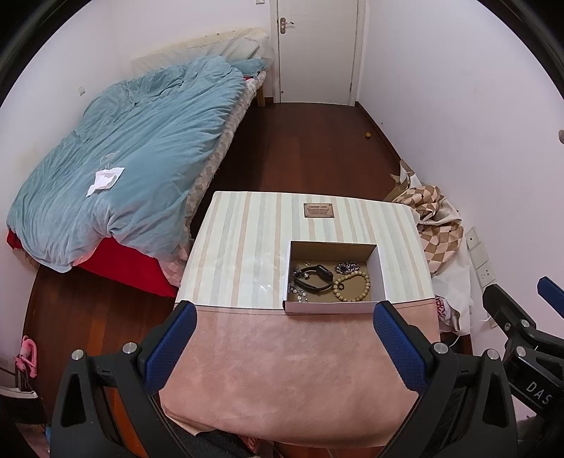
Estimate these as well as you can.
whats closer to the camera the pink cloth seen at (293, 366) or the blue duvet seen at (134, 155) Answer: pink cloth
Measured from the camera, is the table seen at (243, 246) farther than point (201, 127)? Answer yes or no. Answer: no
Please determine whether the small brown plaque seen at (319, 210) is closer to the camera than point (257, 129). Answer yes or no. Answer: yes
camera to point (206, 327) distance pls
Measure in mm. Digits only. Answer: 376
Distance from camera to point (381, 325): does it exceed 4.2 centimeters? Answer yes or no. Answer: yes
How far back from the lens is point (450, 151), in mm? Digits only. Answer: 779
